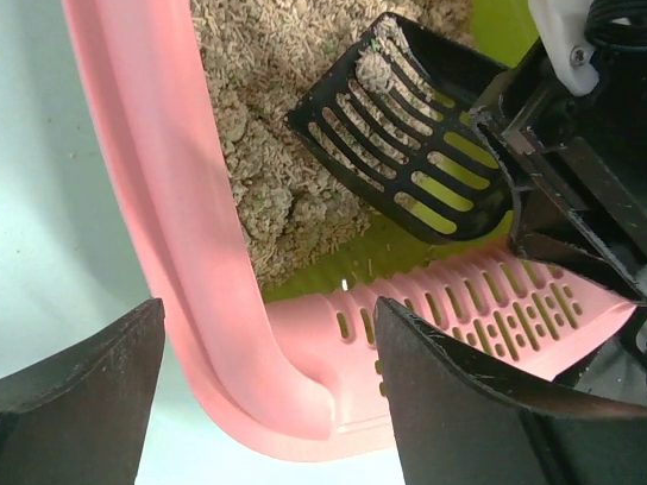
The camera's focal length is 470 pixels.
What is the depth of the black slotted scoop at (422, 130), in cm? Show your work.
True span ≈ 9.8 cm
Endpoints: (367, 202), (480, 55)
Span in pixels = √((480 − 367)² + (202 − 55)²) = 185 px
Distance from the camera = focal length × true span ÷ span in pixels = 470 × 9.8 ÷ 185 = 24.9 cm
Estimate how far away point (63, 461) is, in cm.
7.8
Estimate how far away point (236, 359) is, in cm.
18.2
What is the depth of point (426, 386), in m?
0.097
